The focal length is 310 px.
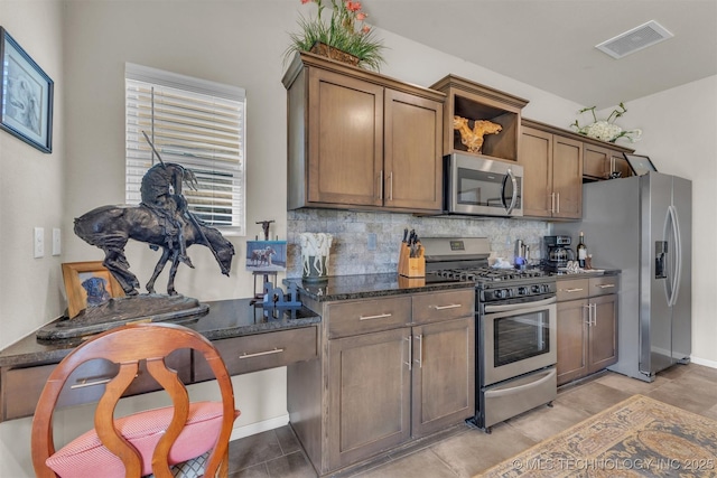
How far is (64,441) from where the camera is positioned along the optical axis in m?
1.61

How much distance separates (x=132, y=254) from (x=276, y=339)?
1010mm

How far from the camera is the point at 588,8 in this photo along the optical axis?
2348 mm

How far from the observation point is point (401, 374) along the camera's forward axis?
6.05 ft

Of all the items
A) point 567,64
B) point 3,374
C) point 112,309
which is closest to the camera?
point 3,374

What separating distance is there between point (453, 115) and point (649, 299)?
2.49 metres

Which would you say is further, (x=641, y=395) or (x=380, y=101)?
(x=641, y=395)

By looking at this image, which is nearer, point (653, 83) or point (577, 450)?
point (577, 450)

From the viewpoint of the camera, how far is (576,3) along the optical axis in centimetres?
231

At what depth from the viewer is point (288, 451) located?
193 centimetres

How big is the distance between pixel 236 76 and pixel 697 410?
4.15m

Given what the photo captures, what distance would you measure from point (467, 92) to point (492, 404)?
7.52ft

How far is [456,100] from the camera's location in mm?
2535

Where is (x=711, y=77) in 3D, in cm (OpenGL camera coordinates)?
(368, 168, -328)

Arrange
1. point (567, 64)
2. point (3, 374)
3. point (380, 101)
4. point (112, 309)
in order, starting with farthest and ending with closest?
point (567, 64) → point (380, 101) → point (112, 309) → point (3, 374)

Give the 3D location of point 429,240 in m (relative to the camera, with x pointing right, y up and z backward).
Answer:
(0.61, -0.01, -2.72)

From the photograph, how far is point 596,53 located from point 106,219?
401cm

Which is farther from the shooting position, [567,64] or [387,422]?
[567,64]

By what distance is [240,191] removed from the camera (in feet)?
6.86

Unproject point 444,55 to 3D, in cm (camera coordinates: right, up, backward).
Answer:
(81, 174, -298)

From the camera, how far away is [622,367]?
3.05 m

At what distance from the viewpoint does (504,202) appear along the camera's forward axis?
2674 mm

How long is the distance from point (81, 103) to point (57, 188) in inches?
19.2
